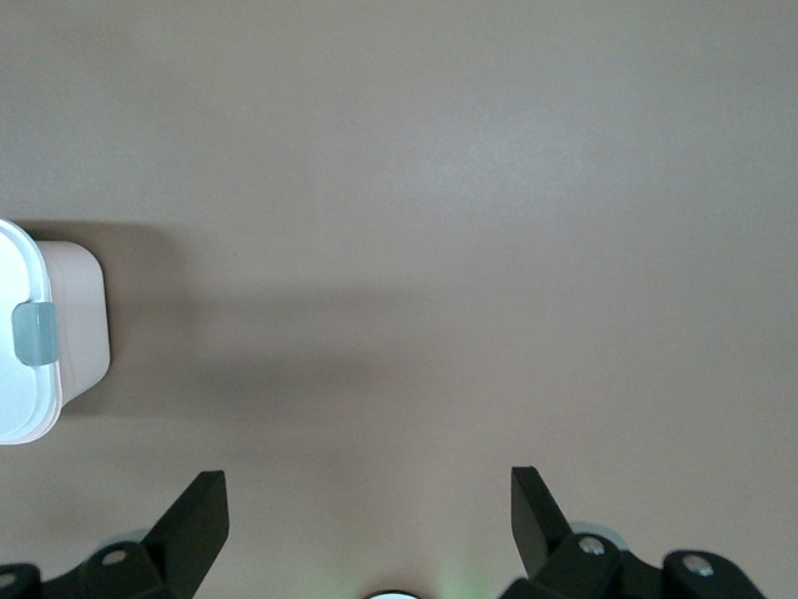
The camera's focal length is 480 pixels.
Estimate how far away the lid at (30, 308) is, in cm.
53.0
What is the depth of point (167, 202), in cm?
61.4
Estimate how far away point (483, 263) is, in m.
0.613
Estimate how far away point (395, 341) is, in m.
0.636
